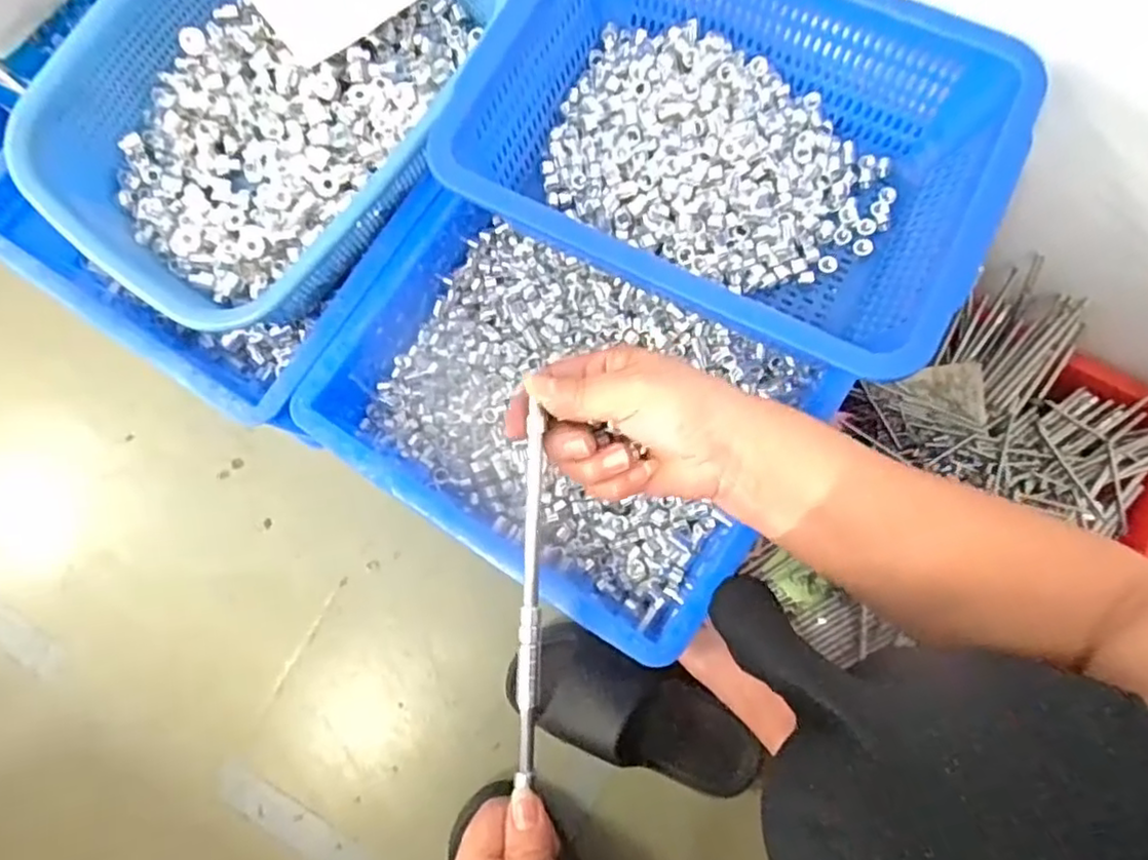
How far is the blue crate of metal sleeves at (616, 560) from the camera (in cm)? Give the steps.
Edges: (360, 301), (754, 544)
Actual size ≈ 33.2 cm
Size in the image = √((754 − 360)² + (544 − 301)²) = 463 px
Focal length ≈ 670 px
Depth = focal length × actual size / size in the image = 670 × 33.2 / 463 = 48.0 cm
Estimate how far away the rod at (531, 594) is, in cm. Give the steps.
Edges: (538, 403), (523, 790)
Actual size ≈ 20.3 cm
Size in the image = √((538 − 523)² + (790 − 403)²) = 387 px
Depth = focal length × actual size / size in the image = 670 × 20.3 / 387 = 35.1 cm
